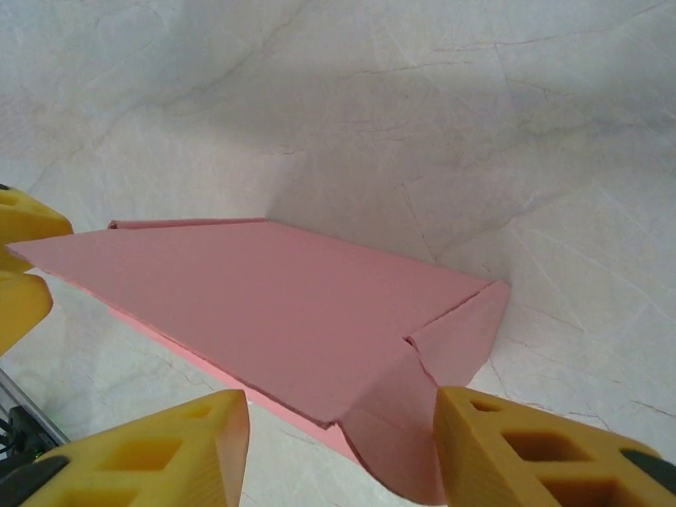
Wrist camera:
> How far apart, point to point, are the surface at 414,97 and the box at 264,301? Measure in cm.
14.4 cm.
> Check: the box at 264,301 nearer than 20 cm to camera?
Yes.
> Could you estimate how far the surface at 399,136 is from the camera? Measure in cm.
21.8 cm.
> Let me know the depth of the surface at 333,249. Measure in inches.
8.3 in.
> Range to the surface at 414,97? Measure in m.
0.213 m.
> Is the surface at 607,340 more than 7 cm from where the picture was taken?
Yes.
